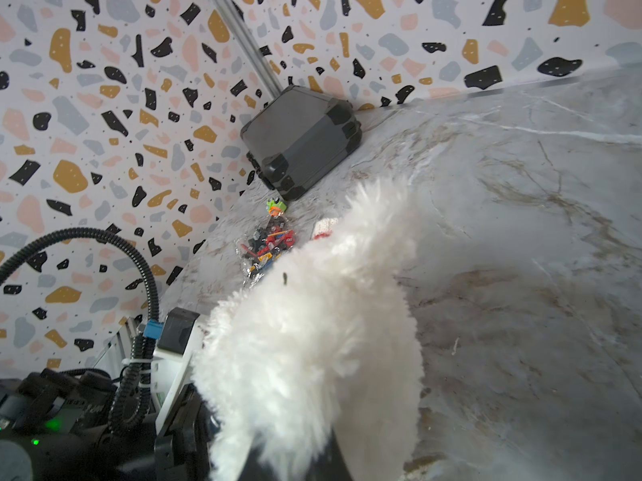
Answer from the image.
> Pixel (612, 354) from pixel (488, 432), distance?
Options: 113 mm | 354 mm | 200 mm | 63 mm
113 mm
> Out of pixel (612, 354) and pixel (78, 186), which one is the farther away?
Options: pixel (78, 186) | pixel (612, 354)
pixel (78, 186)
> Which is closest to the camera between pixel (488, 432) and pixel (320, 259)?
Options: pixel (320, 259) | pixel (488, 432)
pixel (320, 259)
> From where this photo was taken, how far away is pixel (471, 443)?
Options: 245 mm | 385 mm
245 mm
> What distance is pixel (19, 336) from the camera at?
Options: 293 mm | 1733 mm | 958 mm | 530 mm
530 mm
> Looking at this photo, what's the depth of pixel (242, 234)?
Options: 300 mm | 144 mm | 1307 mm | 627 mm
627 mm
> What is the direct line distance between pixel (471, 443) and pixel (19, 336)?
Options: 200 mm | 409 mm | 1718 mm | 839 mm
839 mm
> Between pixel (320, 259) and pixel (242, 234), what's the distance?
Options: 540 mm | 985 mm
540 mm
